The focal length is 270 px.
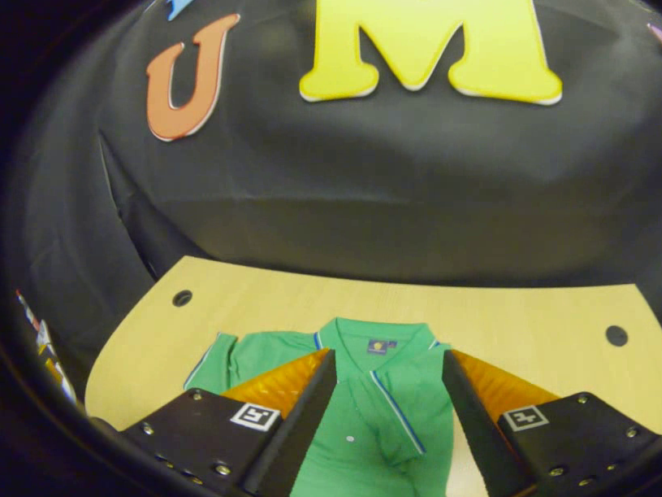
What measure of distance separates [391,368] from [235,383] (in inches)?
8.70

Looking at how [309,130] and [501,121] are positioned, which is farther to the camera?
[309,130]

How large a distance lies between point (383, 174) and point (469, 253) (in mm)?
199

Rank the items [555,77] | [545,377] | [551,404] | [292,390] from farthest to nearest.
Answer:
[545,377], [555,77], [292,390], [551,404]

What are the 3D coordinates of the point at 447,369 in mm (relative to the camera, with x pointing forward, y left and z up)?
(124, -63, -80)

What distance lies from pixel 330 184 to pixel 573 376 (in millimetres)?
485

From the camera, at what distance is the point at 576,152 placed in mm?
204

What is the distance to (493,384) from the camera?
0.086 metres

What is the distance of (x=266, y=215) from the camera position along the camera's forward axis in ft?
1.493

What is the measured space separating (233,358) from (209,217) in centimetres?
31.9

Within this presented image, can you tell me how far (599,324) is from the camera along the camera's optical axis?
0.243 m

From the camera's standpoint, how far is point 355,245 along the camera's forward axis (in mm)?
438

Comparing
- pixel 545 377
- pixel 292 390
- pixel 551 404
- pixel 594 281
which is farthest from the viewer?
pixel 594 281

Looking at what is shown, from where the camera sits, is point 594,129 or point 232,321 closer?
point 594,129

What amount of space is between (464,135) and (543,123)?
0.112 meters

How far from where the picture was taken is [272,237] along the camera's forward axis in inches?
19.16

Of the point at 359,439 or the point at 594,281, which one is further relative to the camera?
the point at 594,281

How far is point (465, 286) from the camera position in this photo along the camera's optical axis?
42.8cm

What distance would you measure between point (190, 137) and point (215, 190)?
132 mm

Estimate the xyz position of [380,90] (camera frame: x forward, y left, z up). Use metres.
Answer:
(0.272, -0.051, 0.227)

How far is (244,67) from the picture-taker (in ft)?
0.999

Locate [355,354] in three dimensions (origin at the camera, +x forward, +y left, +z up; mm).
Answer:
(337, -28, -167)

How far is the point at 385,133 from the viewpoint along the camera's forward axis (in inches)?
11.92
